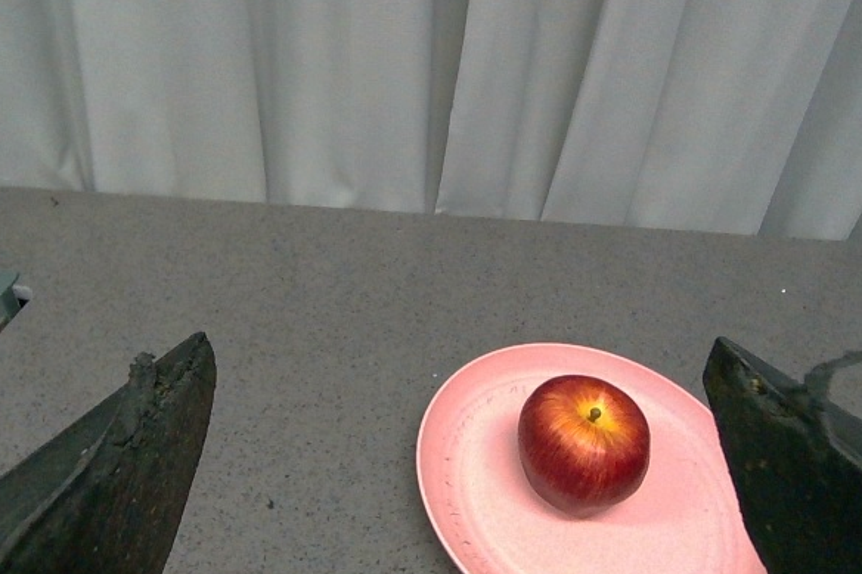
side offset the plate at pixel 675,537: 16.1 cm right
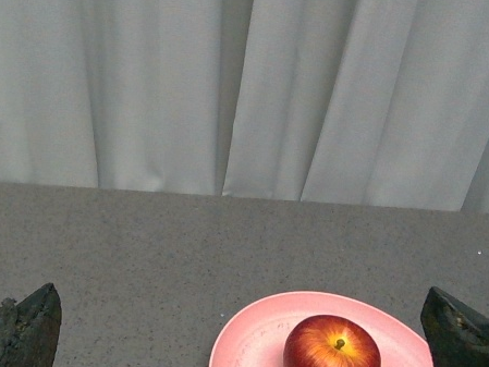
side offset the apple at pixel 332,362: 9.7 cm right
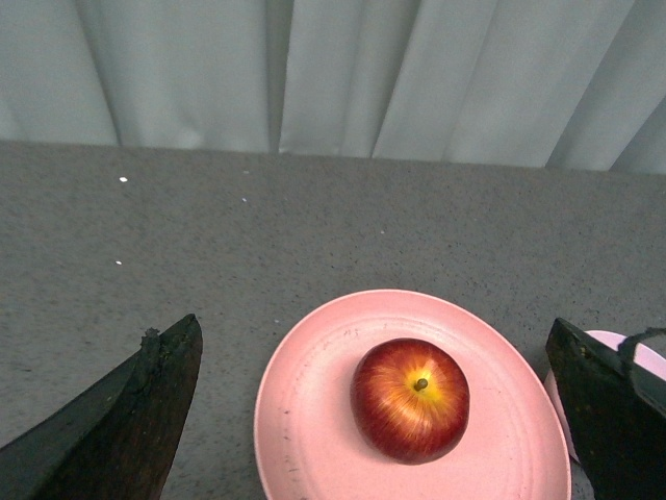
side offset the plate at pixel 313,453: 2.3 cm left
